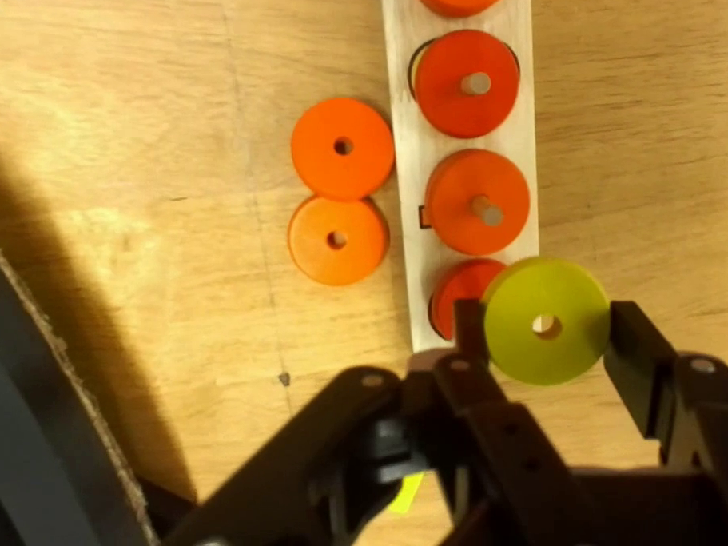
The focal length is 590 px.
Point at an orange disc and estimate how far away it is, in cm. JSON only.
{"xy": [340, 143], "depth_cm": 21.8}
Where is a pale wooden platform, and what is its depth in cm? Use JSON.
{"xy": [124, 93], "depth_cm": 21.1}
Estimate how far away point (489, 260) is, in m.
0.23
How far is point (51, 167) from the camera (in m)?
0.21
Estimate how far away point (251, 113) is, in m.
0.22
